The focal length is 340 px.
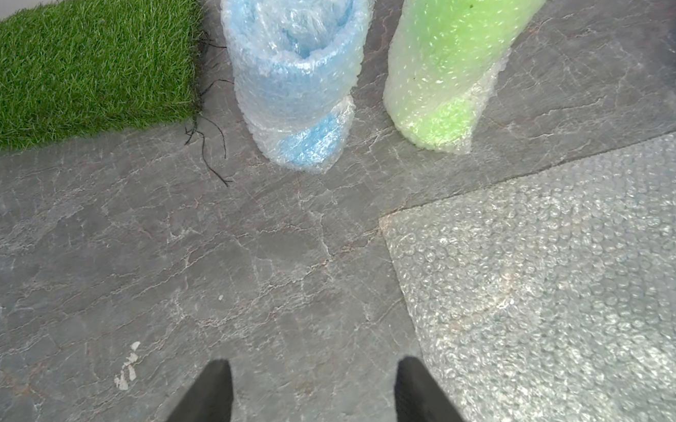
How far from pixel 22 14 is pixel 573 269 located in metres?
0.67

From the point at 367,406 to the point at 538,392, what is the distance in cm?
13.2

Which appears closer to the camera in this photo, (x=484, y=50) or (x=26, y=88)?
(x=484, y=50)

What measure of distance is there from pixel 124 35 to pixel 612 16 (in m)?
0.55

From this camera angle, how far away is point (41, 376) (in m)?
0.30

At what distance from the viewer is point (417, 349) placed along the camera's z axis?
0.30m

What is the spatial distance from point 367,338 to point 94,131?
1.192 ft

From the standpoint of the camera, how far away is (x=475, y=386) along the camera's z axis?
29.6 centimetres

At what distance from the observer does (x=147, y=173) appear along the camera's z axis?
36.0cm

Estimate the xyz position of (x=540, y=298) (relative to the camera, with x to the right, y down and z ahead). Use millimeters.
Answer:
(169, 67, 315)

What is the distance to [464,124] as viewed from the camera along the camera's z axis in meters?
0.33

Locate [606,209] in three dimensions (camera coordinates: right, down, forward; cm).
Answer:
(23.8, -0.3, 33.4)

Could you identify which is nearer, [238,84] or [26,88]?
[238,84]

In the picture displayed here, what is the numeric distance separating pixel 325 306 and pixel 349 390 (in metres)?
0.06

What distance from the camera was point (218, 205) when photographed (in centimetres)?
34.7

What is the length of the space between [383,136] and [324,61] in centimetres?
17.9

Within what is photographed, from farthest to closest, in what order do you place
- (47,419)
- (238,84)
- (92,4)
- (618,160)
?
(92,4) > (618,160) > (47,419) > (238,84)

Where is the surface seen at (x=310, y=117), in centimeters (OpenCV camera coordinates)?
(-2.2, -6.6, 25.3)

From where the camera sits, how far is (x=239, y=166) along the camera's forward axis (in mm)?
359

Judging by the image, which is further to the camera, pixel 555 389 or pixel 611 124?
pixel 611 124

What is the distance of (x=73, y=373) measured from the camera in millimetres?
304

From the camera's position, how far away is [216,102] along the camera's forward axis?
384 millimetres

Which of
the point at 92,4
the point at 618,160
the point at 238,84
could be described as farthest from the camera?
the point at 92,4
